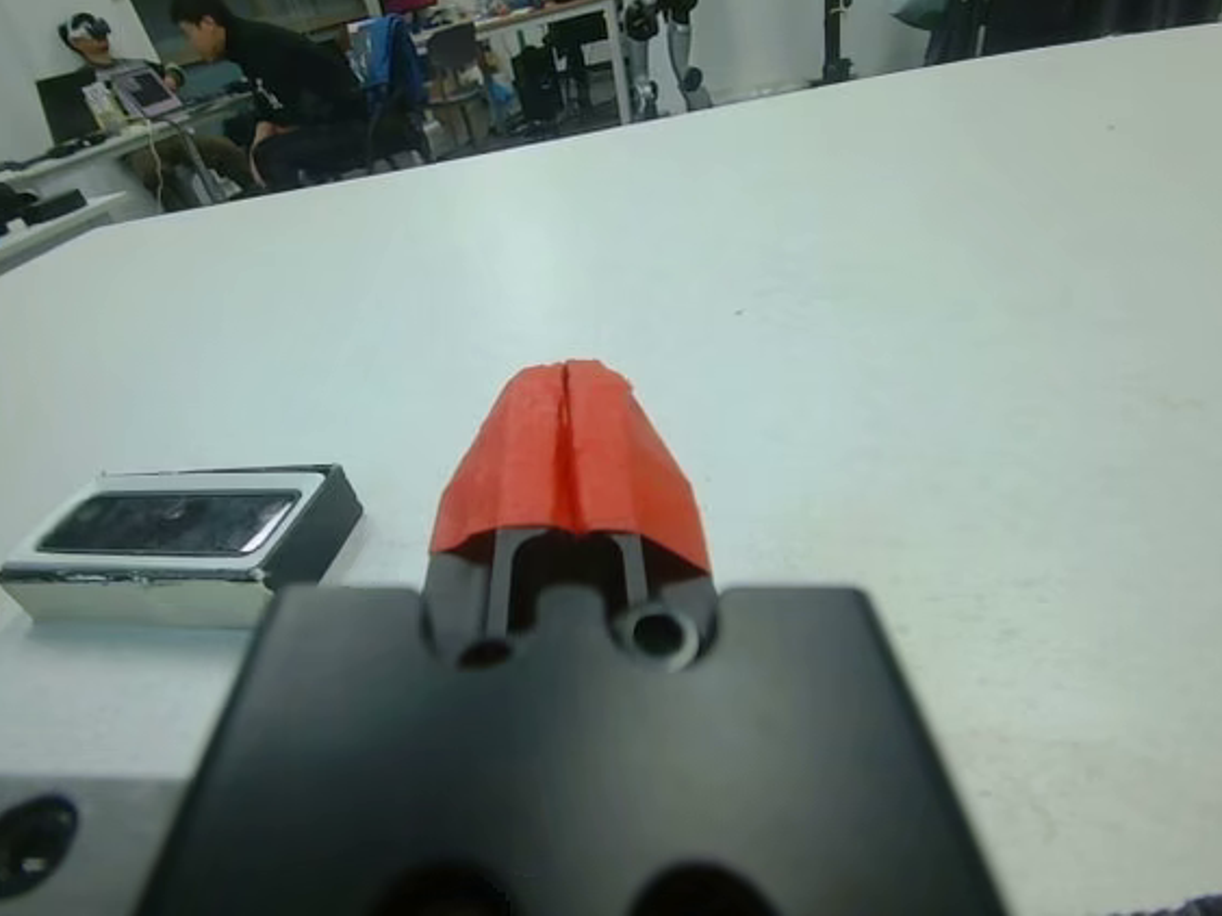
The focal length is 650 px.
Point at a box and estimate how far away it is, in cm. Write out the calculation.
Position in the image: (176, 548)
Edge pixels: (11, 555), (343, 543)
Size in pixels = √((343 − 11)² + (555 − 543)²) = 332 px
Actual size ≈ 10.7 cm
Distance = focal length × actual size / size in pixels = 650 × 10.7 / 332 = 20.9 cm
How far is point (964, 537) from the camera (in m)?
0.15
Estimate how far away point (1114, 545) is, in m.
0.14
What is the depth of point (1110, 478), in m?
0.16
